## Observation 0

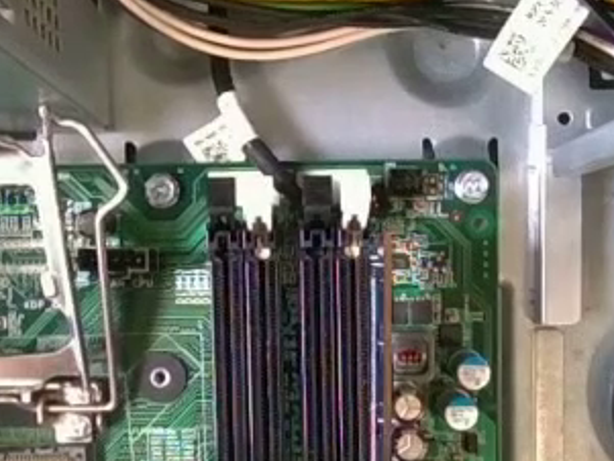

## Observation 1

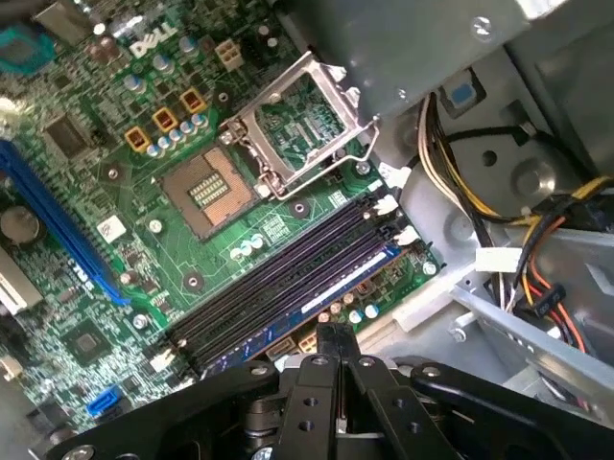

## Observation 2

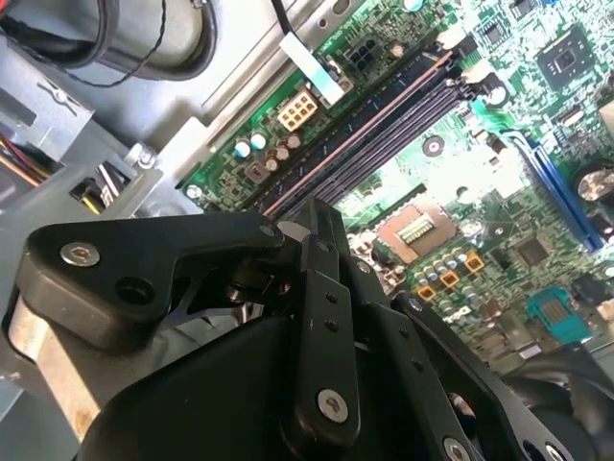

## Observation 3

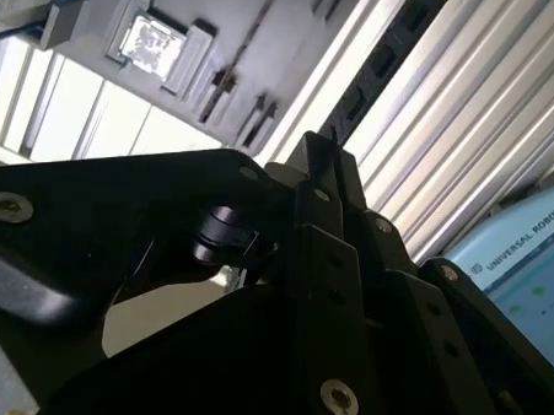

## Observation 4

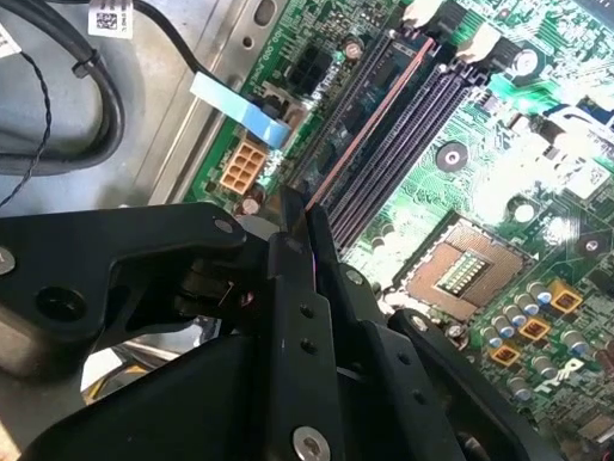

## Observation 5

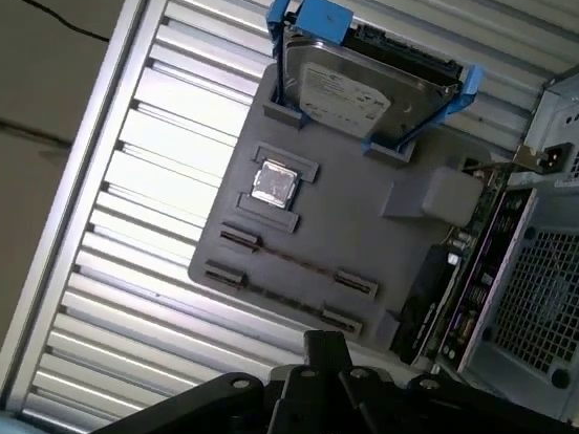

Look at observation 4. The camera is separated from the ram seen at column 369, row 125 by 16.5 cm.
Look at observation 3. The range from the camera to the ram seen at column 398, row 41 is 13.6 cm.
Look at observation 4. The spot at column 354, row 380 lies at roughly 8.8 cm from the camera.
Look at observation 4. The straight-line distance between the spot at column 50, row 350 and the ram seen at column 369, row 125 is 12.8 cm.
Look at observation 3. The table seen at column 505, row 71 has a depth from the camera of 34.4 cm.
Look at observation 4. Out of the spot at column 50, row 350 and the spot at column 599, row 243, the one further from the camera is the spot at column 599, row 243.
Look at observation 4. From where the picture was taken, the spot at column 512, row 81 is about 16.8 cm away.
